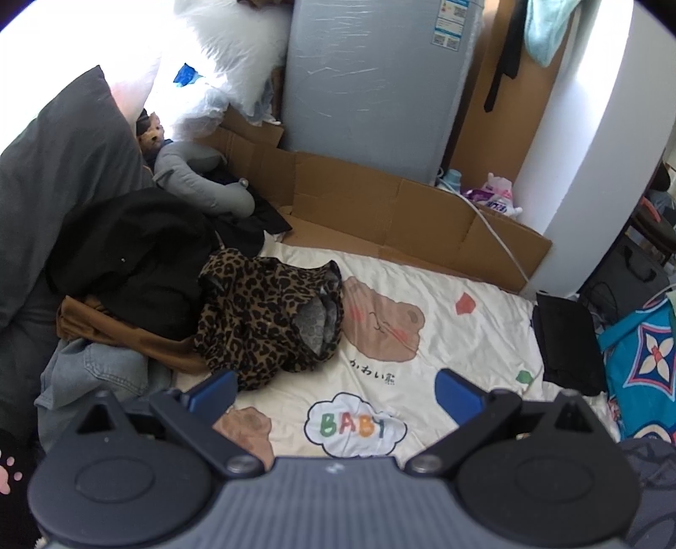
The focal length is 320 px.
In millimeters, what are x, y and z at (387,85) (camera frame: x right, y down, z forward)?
(124, -497, 608)

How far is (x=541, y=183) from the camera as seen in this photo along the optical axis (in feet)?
2.332

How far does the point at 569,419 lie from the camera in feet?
0.231

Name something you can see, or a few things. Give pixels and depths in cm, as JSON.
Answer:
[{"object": "crumpled leopard-print fabric garment", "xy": [271, 321], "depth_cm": 53.4}, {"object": "black garment", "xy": [140, 258], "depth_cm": 46.7}, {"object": "tan-brown garment", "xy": [127, 334], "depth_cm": 40.3}]

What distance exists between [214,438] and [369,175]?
0.786m

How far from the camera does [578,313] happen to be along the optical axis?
2.362 ft

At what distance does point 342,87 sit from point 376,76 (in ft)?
0.297

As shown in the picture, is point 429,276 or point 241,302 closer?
point 241,302

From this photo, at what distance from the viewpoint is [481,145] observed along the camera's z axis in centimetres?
84.7

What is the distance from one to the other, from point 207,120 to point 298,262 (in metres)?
0.452

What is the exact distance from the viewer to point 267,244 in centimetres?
72.7

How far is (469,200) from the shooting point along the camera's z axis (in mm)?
730

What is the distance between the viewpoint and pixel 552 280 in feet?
2.479

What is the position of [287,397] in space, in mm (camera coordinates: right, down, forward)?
(-86, 184, 525)

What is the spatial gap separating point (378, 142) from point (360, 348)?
51.2 cm

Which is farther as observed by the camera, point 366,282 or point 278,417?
point 366,282

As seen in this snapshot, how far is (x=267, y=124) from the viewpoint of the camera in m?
0.707

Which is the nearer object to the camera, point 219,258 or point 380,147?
point 219,258
